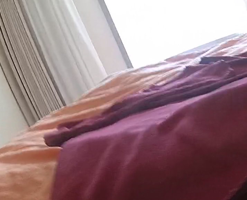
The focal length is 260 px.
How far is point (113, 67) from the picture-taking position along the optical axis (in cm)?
303.5

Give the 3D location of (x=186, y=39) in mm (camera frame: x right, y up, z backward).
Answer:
(725, 755, -3074)

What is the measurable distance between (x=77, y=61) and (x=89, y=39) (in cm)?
27.6

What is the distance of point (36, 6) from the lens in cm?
289.3

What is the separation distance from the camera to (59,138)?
0.44m

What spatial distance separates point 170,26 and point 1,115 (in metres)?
2.16

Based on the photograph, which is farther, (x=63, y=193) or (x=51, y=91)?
(x=51, y=91)

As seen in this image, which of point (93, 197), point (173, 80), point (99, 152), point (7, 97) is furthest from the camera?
point (7, 97)

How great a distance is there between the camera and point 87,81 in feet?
9.73

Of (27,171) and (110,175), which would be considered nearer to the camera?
(110,175)

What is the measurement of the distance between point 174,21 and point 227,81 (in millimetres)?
2858

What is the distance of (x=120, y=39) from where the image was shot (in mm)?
2965

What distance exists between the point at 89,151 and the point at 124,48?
279.1cm

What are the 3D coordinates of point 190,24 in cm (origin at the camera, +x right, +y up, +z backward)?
(76.5, 95.5, -304.3)

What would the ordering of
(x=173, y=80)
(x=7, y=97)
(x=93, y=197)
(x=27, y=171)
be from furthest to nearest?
(x=7, y=97) → (x=173, y=80) → (x=27, y=171) → (x=93, y=197)

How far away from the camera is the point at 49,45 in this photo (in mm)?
2948

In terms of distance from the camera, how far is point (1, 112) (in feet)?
8.52

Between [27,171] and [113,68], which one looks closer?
[27,171]

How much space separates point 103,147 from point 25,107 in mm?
2993

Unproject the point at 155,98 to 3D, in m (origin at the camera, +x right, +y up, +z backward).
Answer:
(0.051, 0.003, -0.420)

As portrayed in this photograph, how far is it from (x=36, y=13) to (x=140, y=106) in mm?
2924

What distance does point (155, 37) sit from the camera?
3089 millimetres

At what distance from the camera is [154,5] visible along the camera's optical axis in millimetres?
3030
